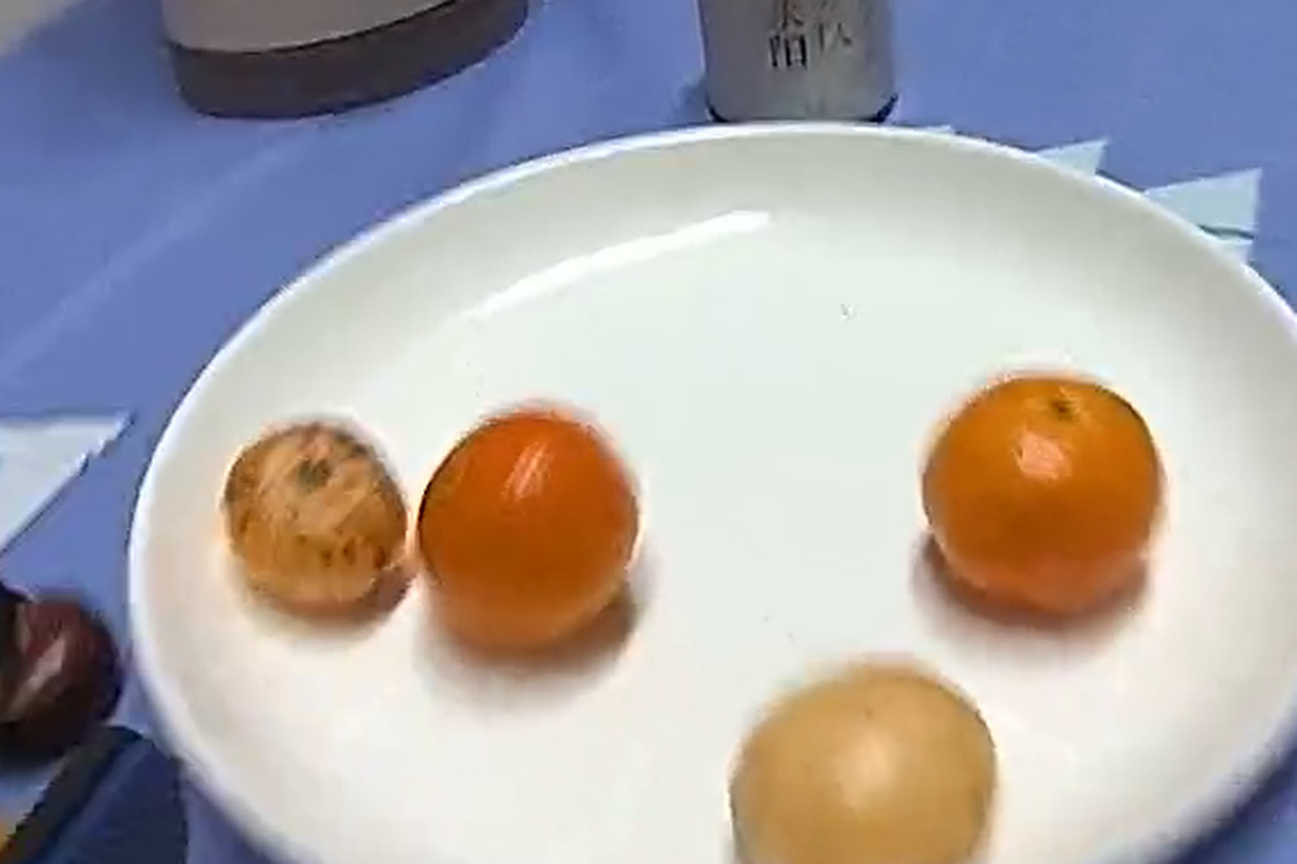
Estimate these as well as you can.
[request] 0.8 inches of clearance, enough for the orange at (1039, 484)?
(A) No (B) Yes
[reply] (A)
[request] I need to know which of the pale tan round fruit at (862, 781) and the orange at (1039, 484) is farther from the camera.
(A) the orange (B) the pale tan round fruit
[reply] (A)
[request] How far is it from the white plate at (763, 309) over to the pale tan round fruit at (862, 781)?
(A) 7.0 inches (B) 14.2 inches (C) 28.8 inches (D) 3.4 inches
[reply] (A)
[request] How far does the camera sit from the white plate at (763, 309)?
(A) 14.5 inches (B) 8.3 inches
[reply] (A)
